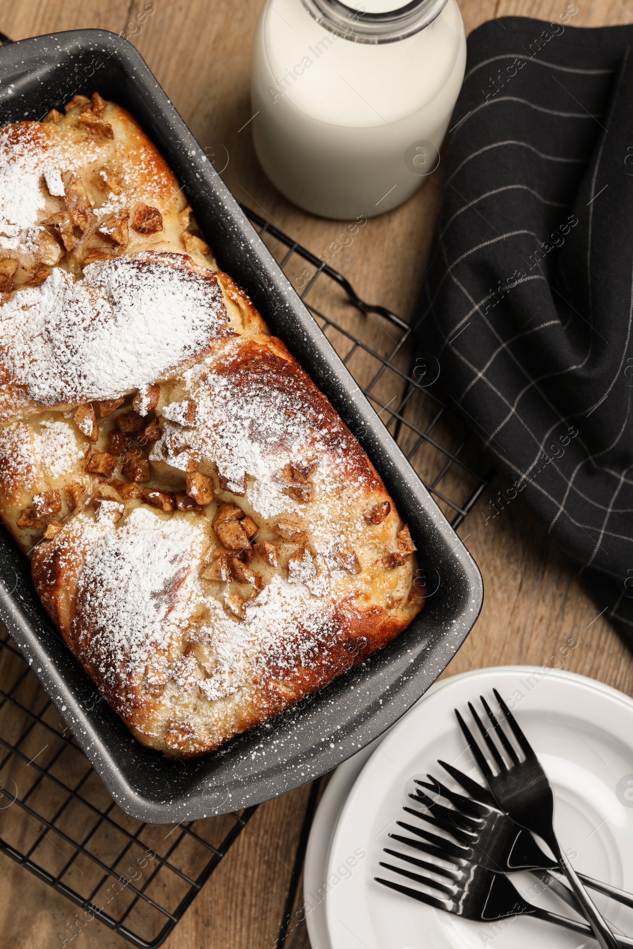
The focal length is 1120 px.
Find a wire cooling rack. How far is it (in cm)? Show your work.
Location: (387, 373)
Endpoints: (242, 205), (478, 496)
Size in the image = sqrt((478 - 242)^2 + (496 - 205)^2) = 375 px
Actual size: about 15.0 cm
Distance = focal length * actual size / size in the image = 1120 * 15.0 / 375 = 44.8 cm
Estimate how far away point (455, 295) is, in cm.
42.2
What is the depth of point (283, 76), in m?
0.39
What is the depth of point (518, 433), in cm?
42.3
